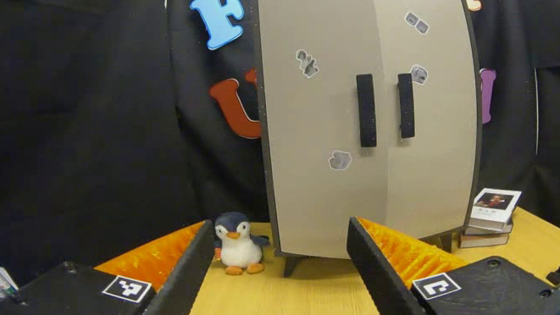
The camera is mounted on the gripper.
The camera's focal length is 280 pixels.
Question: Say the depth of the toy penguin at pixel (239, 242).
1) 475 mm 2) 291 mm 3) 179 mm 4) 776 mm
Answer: 4

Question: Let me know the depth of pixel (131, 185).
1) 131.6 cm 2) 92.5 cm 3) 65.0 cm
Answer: 2

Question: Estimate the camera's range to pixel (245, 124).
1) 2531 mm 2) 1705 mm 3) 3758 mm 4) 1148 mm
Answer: 4

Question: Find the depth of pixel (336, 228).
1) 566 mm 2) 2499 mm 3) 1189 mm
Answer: 1

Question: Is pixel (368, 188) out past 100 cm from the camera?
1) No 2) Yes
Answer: 1

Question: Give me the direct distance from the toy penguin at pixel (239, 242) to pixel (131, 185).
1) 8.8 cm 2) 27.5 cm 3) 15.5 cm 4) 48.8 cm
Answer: 4

